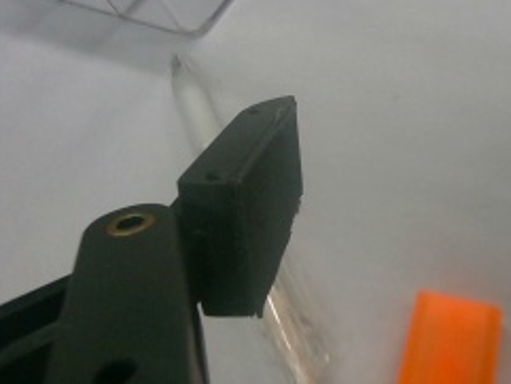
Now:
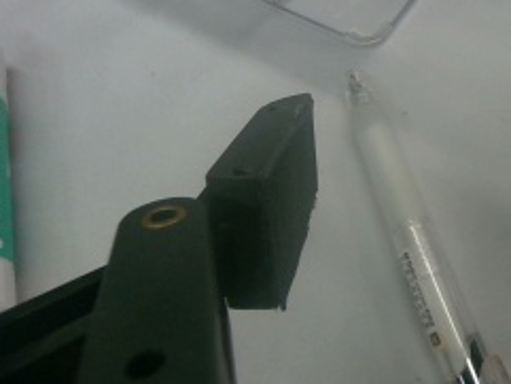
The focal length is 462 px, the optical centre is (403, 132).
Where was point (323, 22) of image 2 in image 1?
[159, 25]
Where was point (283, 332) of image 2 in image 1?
hidden
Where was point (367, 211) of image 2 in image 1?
[187, 151]
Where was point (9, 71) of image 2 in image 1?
out of view
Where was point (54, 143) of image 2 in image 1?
out of view
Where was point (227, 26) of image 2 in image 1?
[85, 38]
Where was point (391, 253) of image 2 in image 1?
hidden
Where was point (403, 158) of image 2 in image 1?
[216, 112]
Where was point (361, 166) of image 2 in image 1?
[185, 122]
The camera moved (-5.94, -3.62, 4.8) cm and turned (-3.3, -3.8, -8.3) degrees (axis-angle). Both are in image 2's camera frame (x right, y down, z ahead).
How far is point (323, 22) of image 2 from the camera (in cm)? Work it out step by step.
In image 1: (159, 25)
Lens distortion: small
Without the rotation = (159, 25) rotated by (3.3, 3.8, 8.3) degrees = (212, -31)
Parallax in x = 212 - 323 = -111 px
Pixels from centre = 212 - 403 = -191 px
Depth = (focal length × move right - pixels from centre × move ahead) / parallax = (462 × (-5.94) - (-191) × 4.8) / (-111) = (-2744.28 - (-916.8)) / (-111) = -1827.48 / (-111) = 16.5 cm
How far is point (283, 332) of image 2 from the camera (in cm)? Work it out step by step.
In image 1: hidden, so can't triangulate
Estimated depth ≈ 11.7 cm
